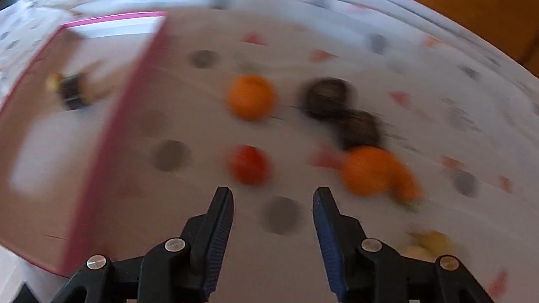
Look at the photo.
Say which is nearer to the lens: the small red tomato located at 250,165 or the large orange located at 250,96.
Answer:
It's the small red tomato.
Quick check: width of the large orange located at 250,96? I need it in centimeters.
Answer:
The large orange located at 250,96: about 4.1 cm.
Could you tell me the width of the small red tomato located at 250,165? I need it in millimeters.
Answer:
Close to 30 mm.
